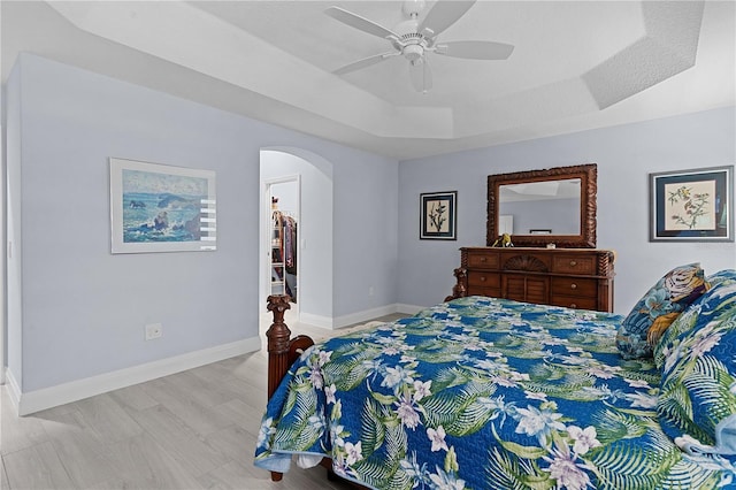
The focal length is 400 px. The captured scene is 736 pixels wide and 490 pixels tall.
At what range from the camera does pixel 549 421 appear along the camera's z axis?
1.19m

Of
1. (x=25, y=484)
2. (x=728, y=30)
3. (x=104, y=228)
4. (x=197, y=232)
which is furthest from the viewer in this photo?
(x=197, y=232)

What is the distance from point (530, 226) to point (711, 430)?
3.96 m

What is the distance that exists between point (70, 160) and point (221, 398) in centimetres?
202

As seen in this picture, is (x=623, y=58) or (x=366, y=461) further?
(x=623, y=58)

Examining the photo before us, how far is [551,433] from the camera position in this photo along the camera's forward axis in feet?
3.80

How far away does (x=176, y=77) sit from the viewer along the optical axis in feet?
9.88

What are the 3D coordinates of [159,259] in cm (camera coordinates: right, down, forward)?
(-174, 12, 333)

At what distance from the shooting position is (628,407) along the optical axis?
123cm

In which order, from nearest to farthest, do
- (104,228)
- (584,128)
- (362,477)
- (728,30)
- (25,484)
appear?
(362,477), (25,484), (728,30), (104,228), (584,128)

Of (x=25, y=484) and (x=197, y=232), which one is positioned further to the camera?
(x=197, y=232)

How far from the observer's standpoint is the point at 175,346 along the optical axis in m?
3.44

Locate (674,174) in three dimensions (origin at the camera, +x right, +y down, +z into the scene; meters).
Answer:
(2.95, -0.68, 3.83)

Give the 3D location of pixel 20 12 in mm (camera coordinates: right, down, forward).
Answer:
(-1930, -1292, 2209)

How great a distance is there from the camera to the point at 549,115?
401 centimetres

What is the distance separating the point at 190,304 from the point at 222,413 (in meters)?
1.25

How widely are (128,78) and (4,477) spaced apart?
8.71 ft

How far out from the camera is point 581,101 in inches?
148

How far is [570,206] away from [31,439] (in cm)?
500

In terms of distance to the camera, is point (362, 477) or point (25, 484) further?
point (25, 484)

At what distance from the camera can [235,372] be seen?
11.3 ft

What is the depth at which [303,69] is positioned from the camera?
3.45 metres

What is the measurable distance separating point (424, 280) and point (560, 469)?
4.65 metres
